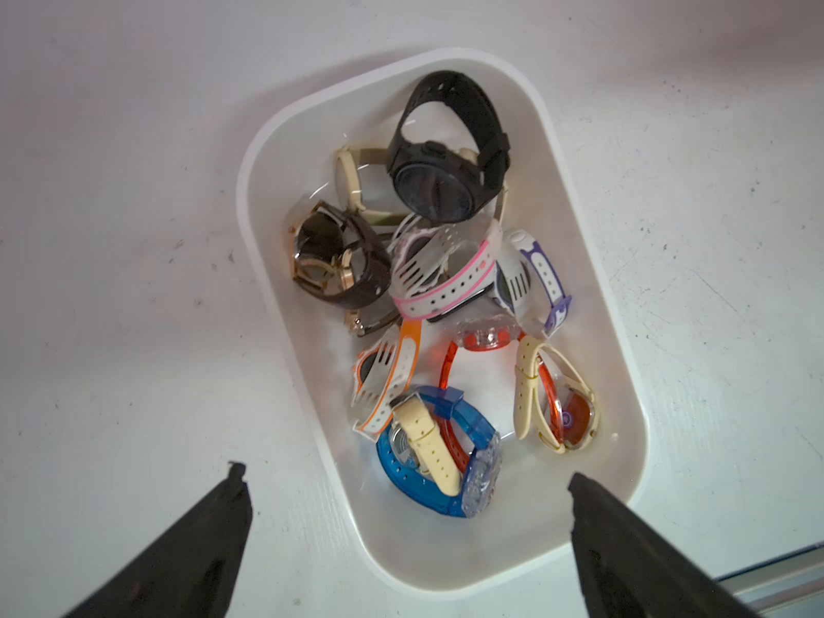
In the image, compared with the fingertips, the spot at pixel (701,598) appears lower.
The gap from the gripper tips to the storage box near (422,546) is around 13.1 centimeters.
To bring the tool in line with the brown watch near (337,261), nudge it left.
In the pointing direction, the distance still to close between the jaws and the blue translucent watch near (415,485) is 7.8 centimeters.
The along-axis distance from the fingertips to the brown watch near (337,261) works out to 12.9 centimeters.
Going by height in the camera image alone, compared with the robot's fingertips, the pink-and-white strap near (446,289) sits higher.
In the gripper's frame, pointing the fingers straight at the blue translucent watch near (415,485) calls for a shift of 0.6 centimeters to the right and 9.9 centimeters down.
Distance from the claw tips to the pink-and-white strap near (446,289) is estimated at 10.1 centimeters.
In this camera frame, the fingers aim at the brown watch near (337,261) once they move up.
